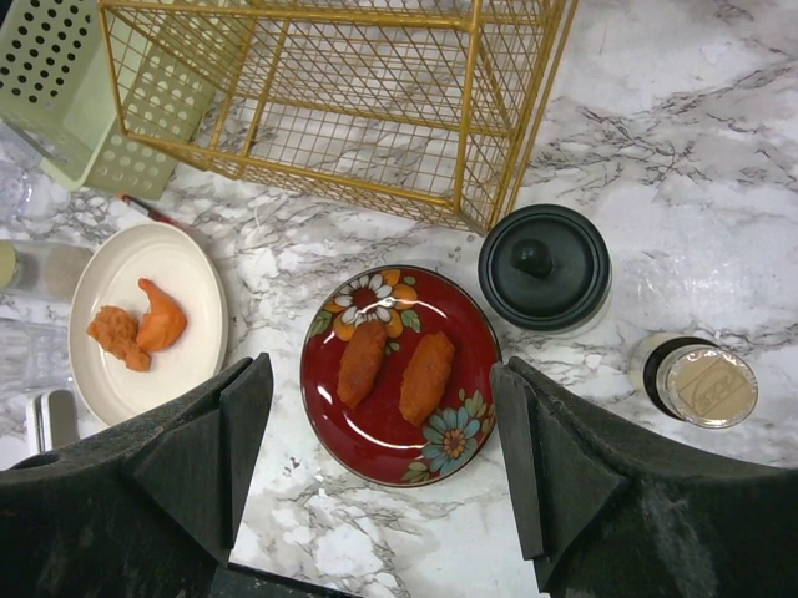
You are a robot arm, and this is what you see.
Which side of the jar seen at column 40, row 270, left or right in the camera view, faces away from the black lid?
Left.
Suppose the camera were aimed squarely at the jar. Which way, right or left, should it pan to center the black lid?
Right.
